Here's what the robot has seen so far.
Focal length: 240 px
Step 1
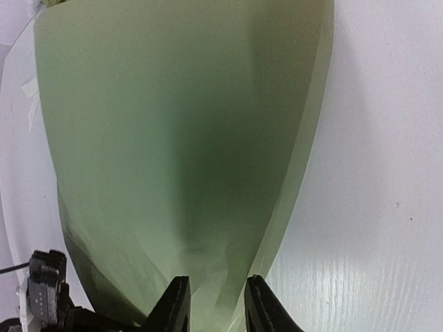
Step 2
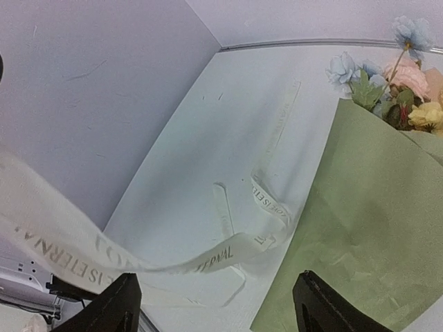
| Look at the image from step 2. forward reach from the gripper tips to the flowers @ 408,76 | 222 millimeters |
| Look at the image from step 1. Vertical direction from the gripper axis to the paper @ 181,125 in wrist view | up |
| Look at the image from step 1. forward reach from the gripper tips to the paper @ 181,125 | 97 millimeters |
